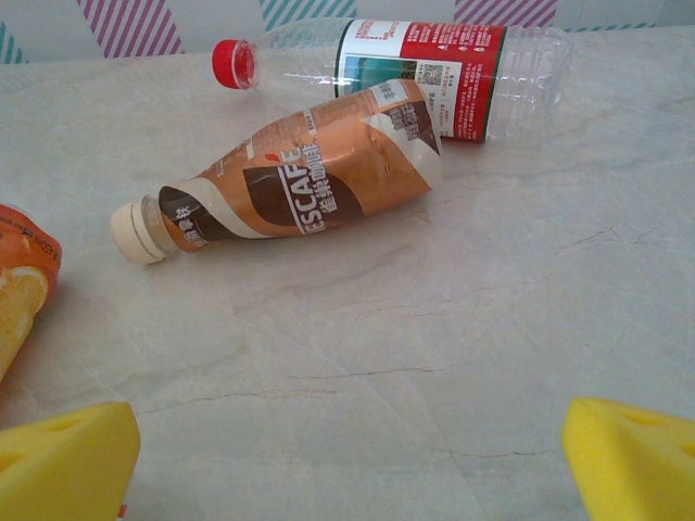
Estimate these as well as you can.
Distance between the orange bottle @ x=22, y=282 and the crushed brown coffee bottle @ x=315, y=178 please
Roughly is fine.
~14cm
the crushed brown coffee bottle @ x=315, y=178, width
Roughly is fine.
~5cm
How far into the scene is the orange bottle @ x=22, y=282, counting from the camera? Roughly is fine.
~18cm
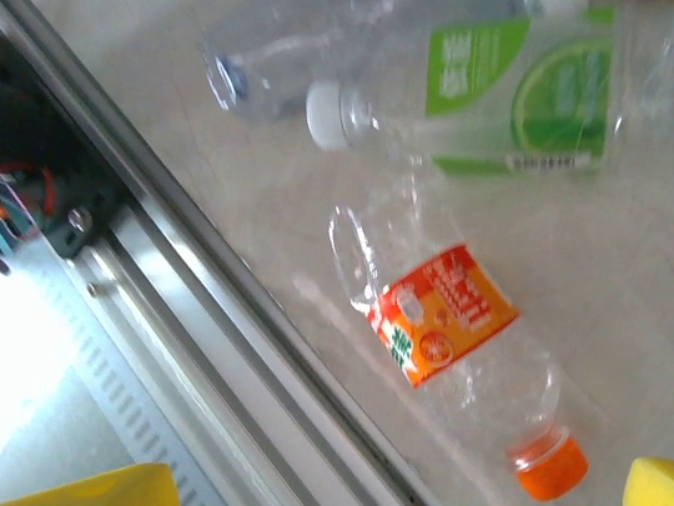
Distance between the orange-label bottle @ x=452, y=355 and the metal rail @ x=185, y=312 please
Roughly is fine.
~19cm
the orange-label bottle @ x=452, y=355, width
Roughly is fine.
~5cm
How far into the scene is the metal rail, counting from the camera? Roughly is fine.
~31cm
